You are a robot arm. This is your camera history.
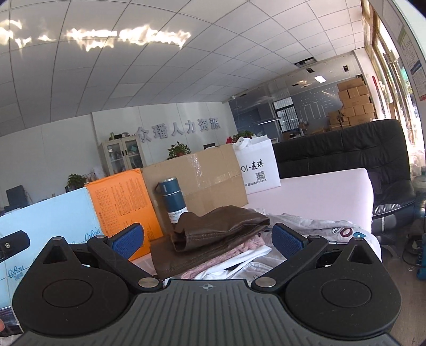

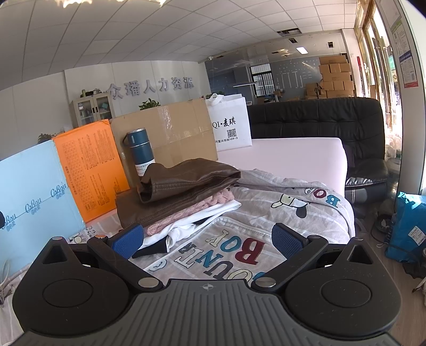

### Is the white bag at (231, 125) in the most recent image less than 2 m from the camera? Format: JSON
{"value": true}

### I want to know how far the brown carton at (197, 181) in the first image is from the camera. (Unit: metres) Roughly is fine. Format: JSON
{"value_m": 0.74}

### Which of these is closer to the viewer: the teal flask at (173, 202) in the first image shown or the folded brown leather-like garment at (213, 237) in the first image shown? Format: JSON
{"value": "folded brown leather-like garment"}

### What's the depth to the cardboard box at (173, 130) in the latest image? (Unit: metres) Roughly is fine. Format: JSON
{"value_m": 0.71}

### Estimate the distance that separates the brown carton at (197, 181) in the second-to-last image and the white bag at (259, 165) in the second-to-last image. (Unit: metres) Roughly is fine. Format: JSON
{"value_m": 0.35}

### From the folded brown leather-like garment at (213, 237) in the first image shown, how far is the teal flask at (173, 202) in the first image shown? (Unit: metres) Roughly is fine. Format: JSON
{"value_m": 0.28}

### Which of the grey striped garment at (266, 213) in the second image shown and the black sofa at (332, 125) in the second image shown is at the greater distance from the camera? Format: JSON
{"value": "black sofa"}

